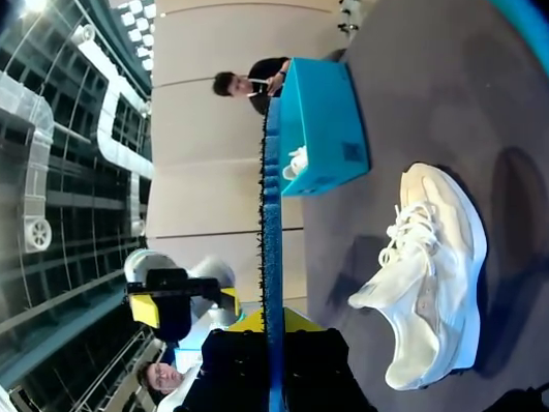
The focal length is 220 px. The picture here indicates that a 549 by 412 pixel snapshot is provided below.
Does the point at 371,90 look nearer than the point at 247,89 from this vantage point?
Yes

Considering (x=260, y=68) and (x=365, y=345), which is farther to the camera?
(x=260, y=68)

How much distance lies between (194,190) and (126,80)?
608.4cm

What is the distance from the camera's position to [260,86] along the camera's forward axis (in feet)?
4.630

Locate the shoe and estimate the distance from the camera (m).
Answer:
[429,274], 0.165 m

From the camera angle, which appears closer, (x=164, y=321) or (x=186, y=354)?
(x=164, y=321)

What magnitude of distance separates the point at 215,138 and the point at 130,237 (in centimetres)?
610.5

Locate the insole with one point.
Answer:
(271, 212)

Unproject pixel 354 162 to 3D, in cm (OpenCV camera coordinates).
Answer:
(16.5, -9.4, 42.7)

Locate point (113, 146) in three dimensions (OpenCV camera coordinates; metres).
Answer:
(-4.581, -1.841, 4.821)

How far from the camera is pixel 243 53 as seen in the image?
165.4cm

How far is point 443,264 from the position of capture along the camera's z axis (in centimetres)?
16.7

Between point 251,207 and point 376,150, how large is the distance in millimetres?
1458

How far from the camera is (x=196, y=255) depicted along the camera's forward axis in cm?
171.0

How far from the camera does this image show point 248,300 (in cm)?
192.8

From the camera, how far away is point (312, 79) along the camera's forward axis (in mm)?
441

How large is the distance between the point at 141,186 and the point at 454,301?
24.918ft

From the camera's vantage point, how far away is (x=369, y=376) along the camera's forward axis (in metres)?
0.375

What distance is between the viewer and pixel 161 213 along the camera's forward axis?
1.672 metres
